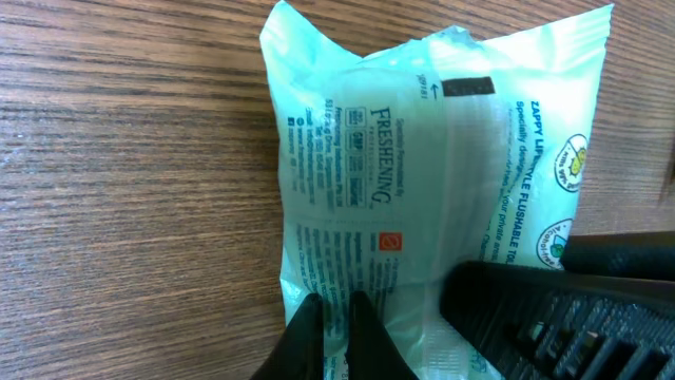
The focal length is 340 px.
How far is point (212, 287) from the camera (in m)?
0.092
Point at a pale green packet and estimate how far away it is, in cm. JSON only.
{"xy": [399, 126], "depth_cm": 7.2}
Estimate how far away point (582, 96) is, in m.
0.076
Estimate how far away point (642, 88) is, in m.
0.169
